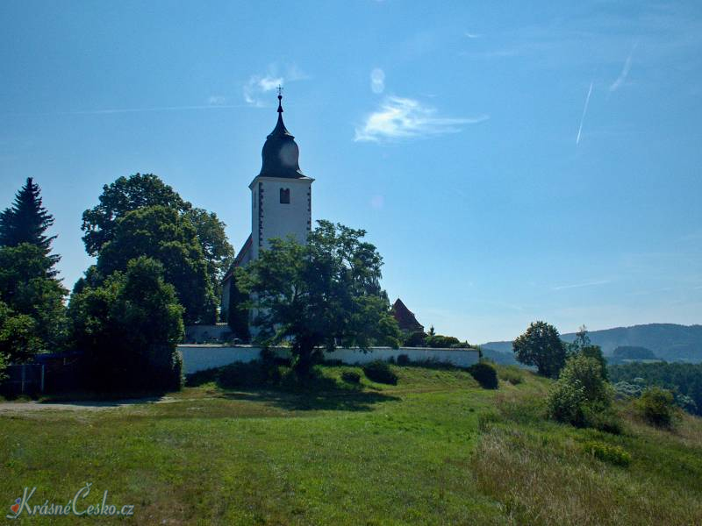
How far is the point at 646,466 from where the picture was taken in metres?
16.9

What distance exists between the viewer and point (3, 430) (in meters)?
13.8

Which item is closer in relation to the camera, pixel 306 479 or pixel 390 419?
pixel 306 479

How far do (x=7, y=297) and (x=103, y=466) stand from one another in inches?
1264

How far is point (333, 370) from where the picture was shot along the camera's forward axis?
32.9m

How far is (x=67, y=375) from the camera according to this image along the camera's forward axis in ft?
81.2

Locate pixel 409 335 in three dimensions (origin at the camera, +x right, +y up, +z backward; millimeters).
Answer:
(4315, -5354, -43406)

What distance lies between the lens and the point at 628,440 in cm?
2034

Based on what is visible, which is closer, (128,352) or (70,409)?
(70,409)

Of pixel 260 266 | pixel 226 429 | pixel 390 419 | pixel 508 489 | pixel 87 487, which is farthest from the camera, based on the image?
pixel 260 266

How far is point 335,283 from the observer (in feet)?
102

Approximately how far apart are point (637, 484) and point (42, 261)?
40178mm

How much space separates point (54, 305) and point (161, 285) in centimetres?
1560

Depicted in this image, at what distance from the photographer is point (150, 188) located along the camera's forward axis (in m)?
45.8

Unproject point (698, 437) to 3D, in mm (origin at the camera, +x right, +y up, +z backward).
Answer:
(15050, -7554, -25453)

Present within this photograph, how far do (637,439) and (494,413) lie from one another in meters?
5.00

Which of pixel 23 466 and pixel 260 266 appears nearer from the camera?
pixel 23 466

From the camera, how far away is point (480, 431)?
1817 centimetres

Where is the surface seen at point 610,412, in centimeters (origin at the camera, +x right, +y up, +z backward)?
(1058, -610, -2394)

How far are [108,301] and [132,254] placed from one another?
487 inches

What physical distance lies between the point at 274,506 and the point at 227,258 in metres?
46.5

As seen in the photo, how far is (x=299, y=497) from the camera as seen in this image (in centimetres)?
1021

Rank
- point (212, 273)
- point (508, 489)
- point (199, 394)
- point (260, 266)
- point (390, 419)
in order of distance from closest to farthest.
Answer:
point (508, 489) < point (390, 419) < point (199, 394) < point (260, 266) < point (212, 273)
